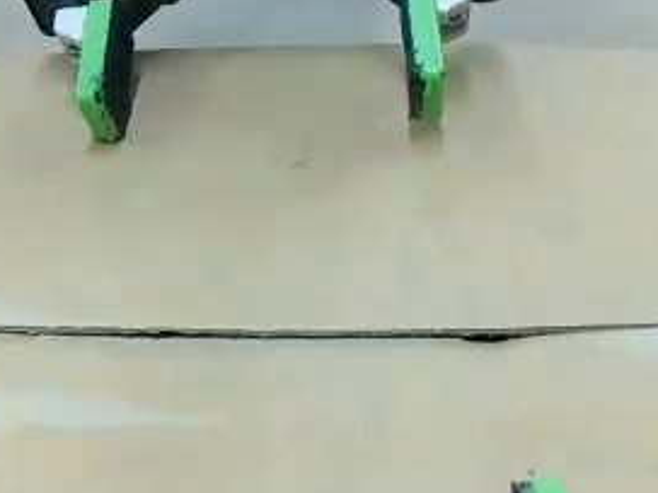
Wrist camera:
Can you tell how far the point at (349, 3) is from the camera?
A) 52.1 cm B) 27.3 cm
A
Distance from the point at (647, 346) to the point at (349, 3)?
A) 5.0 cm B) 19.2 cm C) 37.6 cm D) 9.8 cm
C
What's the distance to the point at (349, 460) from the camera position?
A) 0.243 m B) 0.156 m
B
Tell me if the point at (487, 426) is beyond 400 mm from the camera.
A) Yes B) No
B
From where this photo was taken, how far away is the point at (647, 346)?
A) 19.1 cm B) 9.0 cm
A
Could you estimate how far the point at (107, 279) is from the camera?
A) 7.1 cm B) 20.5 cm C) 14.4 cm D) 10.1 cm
B
